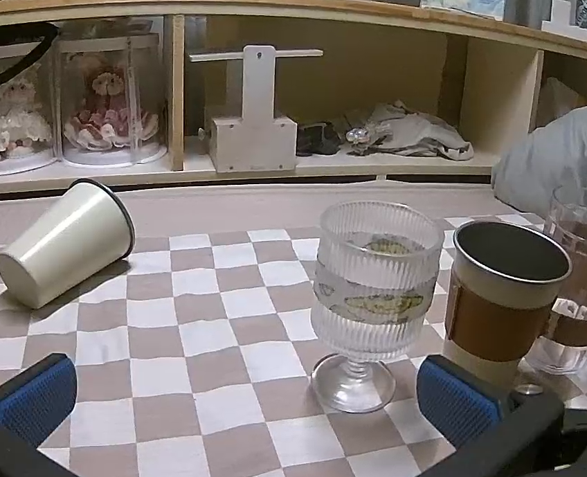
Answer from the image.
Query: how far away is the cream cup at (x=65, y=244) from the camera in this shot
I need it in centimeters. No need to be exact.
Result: 39 cm.
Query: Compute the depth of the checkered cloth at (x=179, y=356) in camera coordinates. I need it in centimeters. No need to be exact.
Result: 36 cm.
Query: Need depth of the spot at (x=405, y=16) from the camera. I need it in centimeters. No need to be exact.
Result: 79 cm.
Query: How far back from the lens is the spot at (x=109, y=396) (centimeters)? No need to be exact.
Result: 31 cm.
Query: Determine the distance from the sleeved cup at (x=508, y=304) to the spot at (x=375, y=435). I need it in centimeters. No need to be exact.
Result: 11 cm.
